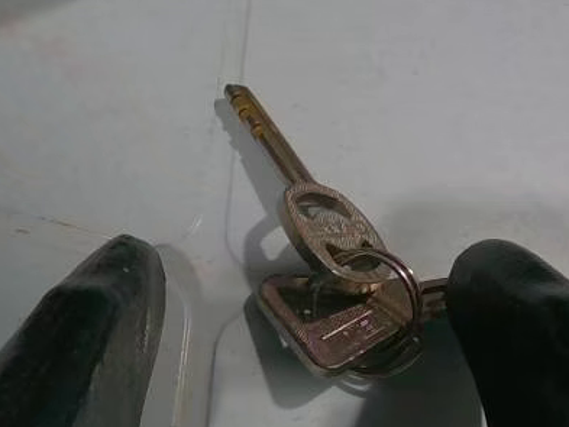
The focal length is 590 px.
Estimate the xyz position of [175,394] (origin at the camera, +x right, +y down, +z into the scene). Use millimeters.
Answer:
(-18, 30, 96)

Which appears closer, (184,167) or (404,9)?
(184,167)

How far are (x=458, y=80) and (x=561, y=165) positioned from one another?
3.2cm

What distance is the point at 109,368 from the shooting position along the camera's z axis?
70 mm

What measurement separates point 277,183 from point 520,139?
0.06 metres

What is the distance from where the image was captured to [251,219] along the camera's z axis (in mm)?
117

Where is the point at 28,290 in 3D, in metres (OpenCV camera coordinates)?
(-0.044, 0.013, 0.098)

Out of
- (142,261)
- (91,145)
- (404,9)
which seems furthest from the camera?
(404,9)

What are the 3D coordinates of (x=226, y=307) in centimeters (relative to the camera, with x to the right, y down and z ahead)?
(-1.0, 1.7, 10.5)

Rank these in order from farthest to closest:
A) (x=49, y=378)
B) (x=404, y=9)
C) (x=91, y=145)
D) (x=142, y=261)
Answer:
(x=404, y=9), (x=91, y=145), (x=142, y=261), (x=49, y=378)

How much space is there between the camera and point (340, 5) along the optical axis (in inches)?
6.23

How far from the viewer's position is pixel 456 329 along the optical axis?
3.93 inches

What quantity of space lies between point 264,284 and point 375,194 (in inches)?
1.50

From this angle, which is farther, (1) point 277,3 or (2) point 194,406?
(1) point 277,3

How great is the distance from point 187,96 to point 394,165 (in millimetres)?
48

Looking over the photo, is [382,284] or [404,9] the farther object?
[404,9]

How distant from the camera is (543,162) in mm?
140

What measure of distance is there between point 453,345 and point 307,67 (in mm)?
74

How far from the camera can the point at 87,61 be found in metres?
0.13

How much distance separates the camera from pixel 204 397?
0.10m

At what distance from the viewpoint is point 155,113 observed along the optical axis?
12.7 centimetres

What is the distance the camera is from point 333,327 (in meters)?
0.09

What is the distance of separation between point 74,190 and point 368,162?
62 mm
